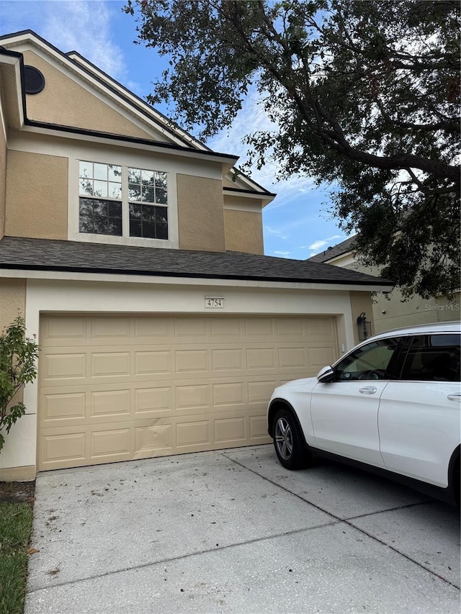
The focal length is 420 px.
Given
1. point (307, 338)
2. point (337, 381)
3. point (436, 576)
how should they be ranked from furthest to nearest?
point (307, 338) > point (337, 381) > point (436, 576)

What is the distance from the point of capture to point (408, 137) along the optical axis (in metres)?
9.85

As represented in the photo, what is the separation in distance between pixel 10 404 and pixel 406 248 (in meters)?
10.5

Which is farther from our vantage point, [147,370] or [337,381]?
[147,370]

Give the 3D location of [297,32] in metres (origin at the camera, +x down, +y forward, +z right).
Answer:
(-4.31, 6.53, 1.06)

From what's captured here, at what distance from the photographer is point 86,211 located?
838cm

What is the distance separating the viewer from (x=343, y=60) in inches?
328

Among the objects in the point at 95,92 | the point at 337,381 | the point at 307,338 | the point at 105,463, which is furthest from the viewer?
the point at 95,92

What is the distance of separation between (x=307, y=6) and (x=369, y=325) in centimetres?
555

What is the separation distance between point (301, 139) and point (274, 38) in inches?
77.0

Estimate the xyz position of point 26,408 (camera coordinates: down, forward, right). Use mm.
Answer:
(1360, 5566, -2734)

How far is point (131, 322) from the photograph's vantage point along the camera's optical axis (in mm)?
6562

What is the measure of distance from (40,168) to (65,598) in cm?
750

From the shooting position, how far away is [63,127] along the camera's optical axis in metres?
8.16

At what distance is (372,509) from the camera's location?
4195mm

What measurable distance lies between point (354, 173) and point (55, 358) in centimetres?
740

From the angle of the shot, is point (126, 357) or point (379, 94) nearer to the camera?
point (126, 357)

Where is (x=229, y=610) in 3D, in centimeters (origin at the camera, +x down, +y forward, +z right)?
(196, 268, -1)

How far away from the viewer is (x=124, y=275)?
615 cm

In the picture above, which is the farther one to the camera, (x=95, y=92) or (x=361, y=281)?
(x=95, y=92)

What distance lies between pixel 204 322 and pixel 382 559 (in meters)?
4.44

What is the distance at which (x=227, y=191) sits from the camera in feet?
37.0

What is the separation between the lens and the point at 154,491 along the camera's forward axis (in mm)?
4949
